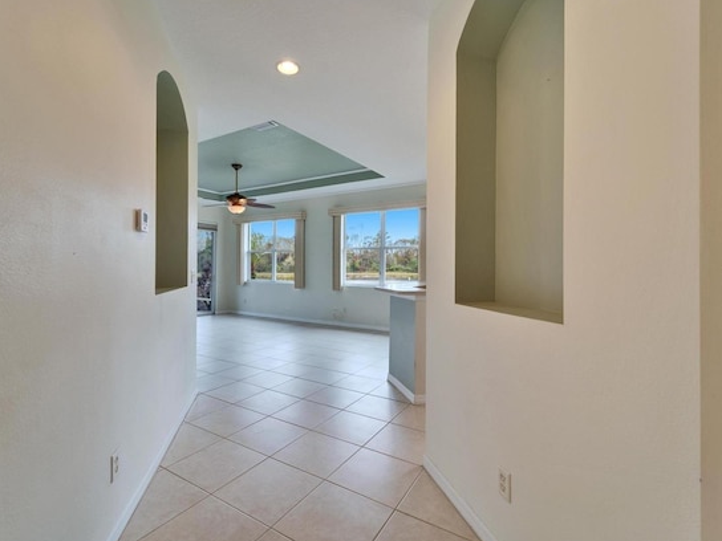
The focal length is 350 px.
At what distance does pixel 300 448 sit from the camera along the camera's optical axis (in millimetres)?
2213

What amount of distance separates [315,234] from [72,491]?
632 cm

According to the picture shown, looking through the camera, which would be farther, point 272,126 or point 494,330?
point 272,126

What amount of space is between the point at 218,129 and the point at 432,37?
2.35m

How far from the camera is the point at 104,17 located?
4.19 feet

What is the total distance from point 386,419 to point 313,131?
2.86 m

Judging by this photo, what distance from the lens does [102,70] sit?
4.18ft

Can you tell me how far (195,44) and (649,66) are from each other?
2.36 meters

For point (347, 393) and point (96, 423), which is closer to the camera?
point (96, 423)

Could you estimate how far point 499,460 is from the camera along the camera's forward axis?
54.4 inches

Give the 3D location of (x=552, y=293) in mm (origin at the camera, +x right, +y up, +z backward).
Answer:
(764, -93, -1424)

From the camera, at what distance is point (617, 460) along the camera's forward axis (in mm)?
899

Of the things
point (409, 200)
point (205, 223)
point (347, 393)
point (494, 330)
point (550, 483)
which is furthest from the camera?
point (205, 223)

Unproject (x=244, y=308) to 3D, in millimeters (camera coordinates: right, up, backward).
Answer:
(-2828, -916, -8307)

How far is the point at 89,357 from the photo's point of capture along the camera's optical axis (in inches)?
47.5

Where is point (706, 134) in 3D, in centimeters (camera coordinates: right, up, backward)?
(66, 26, -70)

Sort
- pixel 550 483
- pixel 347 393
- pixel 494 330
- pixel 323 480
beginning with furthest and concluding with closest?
pixel 347 393
pixel 323 480
pixel 494 330
pixel 550 483

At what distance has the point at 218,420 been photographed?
2575 millimetres

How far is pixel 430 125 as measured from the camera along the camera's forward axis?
6.53ft

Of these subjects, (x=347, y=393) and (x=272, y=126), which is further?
(x=272, y=126)

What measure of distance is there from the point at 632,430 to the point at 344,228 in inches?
249

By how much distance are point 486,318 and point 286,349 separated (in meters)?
3.98

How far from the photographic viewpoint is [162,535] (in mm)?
1466
